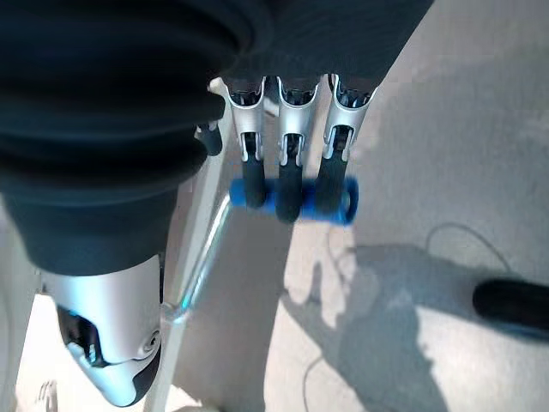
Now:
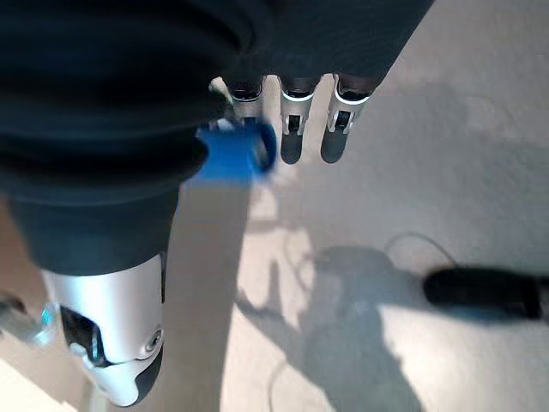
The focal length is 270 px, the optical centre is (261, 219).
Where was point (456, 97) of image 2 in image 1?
[526, 104]
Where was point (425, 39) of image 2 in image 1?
[499, 37]
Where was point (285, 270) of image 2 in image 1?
[327, 265]
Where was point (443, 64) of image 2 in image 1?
[516, 67]
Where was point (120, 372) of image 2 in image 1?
on the gripper
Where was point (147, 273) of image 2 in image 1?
on the gripper
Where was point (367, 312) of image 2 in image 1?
[401, 311]
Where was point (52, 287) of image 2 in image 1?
on the gripper
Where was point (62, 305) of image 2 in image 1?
on the gripper
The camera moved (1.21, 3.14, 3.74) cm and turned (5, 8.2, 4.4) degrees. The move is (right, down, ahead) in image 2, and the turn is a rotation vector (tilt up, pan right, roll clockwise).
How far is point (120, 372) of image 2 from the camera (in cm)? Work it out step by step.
Same point in image 1: it moves with the camera, so can't triangulate
Depth by eye ≈ 8.6 cm
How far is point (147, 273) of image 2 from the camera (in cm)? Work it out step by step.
Same point in image 1: it moves with the camera, so can't triangulate
Depth by eye ≈ 7.5 cm
